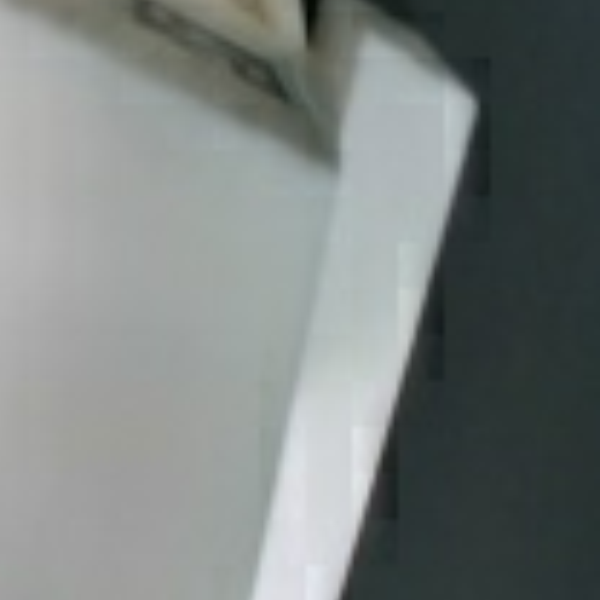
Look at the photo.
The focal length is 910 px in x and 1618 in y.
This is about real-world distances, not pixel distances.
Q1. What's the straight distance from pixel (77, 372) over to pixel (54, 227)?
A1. 0.8 cm.

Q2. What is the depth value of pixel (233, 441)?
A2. 8.9 cm.

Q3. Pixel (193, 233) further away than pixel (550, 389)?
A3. No.

